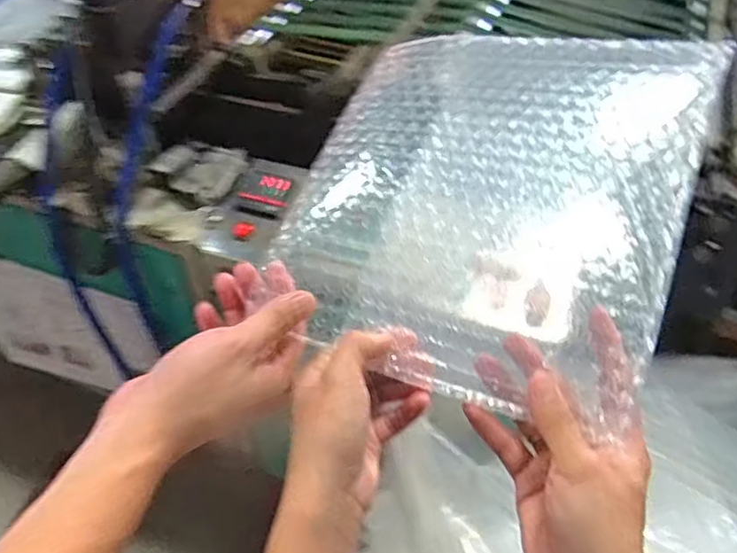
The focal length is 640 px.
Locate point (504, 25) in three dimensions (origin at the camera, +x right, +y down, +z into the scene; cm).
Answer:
(20.8, -38.6, 98.8)

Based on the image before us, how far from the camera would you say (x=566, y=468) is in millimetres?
314

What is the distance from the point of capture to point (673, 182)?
0.36 meters

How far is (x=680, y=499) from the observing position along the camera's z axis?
0.70 m

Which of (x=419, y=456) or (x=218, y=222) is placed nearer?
(x=419, y=456)

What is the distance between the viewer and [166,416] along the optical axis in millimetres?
324

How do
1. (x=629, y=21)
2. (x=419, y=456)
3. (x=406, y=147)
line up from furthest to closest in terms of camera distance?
(x=629, y=21) > (x=419, y=456) > (x=406, y=147)

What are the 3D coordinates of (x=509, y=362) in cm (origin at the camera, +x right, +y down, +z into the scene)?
(8.0, 4.9, 36.7)

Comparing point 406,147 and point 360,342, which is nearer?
point 360,342

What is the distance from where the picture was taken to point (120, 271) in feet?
3.08

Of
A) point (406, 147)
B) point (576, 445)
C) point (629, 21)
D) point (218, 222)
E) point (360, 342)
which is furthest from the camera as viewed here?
point (629, 21)

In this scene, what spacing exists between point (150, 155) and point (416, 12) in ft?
1.49

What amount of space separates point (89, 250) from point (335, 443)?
72.8cm

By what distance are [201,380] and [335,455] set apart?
0.08 meters

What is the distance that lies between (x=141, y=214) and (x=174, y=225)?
54 millimetres

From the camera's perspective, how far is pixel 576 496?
11.99 inches

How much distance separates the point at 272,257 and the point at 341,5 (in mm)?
848

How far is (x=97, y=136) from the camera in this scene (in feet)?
2.88

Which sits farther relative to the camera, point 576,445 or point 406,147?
point 406,147

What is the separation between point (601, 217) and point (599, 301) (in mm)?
49

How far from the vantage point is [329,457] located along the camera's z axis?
32.8 centimetres

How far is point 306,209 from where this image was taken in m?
0.42

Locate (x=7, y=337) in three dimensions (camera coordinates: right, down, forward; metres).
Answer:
(-0.719, 0.121, 1.248)
